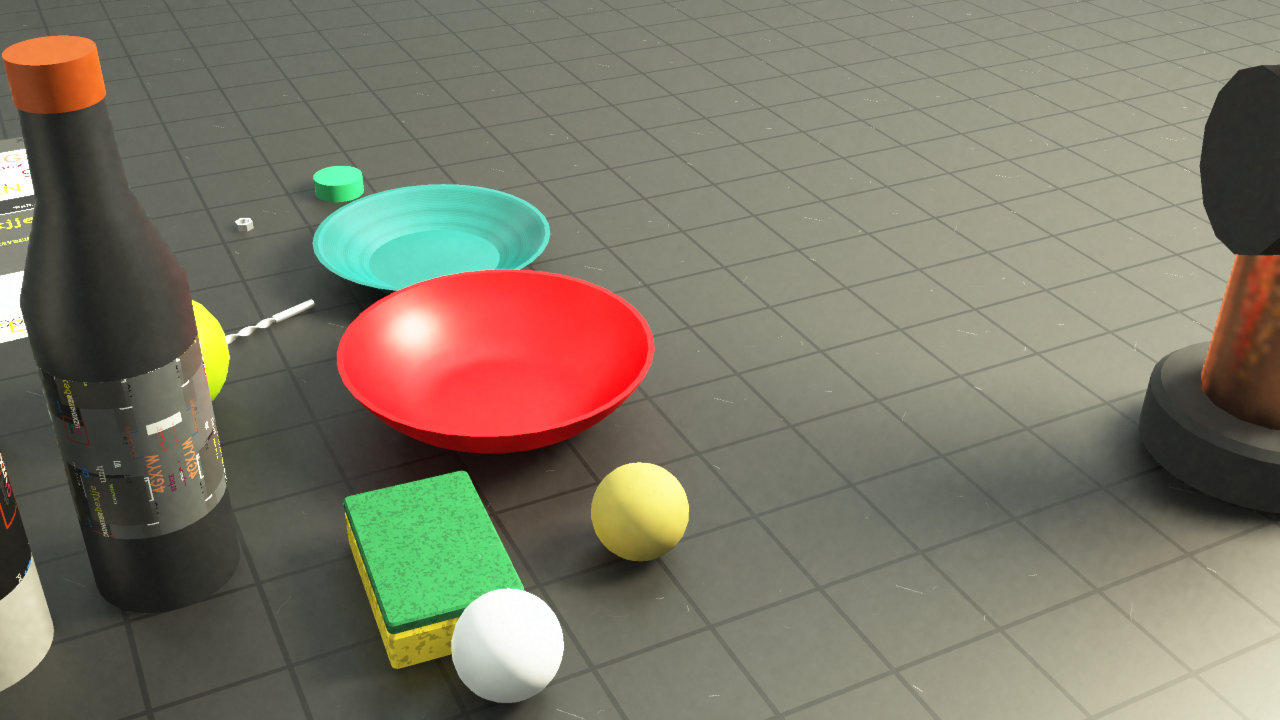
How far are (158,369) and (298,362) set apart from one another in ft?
0.71

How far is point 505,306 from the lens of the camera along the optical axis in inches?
28.45

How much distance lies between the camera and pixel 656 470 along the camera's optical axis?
0.57 m

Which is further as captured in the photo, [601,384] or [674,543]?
[601,384]

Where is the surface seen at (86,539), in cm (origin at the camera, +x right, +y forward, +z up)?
(-22.7, 53.8, -7.4)

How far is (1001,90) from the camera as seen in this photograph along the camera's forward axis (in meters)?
1.07

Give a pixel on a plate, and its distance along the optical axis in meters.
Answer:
(429, 235), 0.830 meters

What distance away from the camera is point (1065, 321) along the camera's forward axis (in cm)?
76.0

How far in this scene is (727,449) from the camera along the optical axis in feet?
2.13

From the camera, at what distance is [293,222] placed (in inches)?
33.52

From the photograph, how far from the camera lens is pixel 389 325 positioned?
0.69m

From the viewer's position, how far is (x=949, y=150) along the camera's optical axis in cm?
96.8

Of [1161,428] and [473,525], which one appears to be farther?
[1161,428]

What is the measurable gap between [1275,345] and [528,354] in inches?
14.46

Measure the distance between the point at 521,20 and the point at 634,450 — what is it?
670mm

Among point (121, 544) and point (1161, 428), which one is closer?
point (121, 544)

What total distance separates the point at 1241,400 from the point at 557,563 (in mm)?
327

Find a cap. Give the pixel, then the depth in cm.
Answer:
(338, 184), 87.2 cm

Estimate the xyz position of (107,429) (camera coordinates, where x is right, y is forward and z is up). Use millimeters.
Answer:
(-201, 496, -26)
